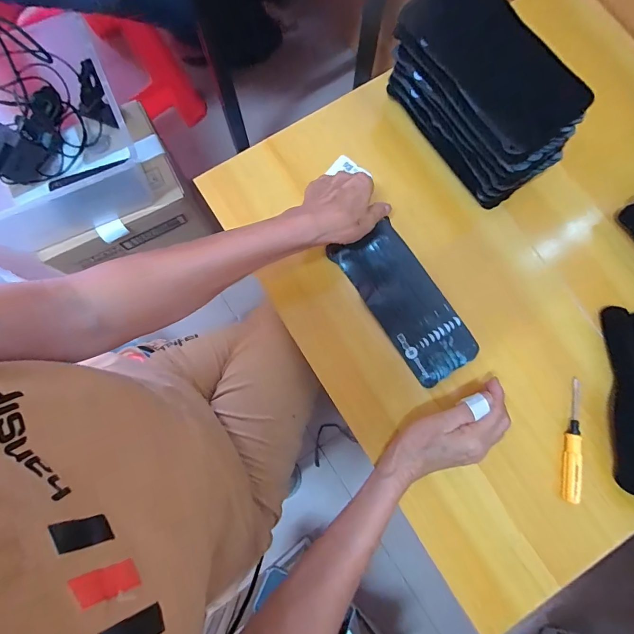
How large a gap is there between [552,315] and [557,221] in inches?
4.55

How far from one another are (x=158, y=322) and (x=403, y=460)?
10.08 inches

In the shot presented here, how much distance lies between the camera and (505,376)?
0.421m

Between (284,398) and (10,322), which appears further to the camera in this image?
(284,398)

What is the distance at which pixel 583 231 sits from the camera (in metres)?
0.451

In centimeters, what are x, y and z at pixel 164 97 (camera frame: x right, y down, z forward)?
(-38.9, -55.8, 95.7)

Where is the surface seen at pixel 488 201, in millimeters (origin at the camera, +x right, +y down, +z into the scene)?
(201, -135, 439)

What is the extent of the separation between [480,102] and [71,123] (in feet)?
2.397

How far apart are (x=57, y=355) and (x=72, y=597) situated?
0.160 metres

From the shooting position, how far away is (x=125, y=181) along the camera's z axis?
697 mm

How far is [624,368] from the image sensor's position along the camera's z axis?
409 millimetres

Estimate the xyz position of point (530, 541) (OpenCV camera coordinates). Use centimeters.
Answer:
(22.0, 23.1, 38.7)

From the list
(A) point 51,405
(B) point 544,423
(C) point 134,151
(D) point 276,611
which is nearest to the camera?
(A) point 51,405

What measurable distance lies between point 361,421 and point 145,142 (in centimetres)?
65.4

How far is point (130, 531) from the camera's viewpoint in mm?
231

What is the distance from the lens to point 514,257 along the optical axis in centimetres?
43.8

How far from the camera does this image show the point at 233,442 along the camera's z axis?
0.460 metres

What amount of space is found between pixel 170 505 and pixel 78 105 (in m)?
0.751

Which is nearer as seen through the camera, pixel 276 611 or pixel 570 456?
pixel 276 611

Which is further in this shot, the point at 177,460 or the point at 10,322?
the point at 177,460

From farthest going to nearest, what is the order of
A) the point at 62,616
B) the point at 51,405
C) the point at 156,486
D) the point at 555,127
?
1. the point at 555,127
2. the point at 156,486
3. the point at 51,405
4. the point at 62,616

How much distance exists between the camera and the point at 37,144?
669 millimetres

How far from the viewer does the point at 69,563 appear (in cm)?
18.9
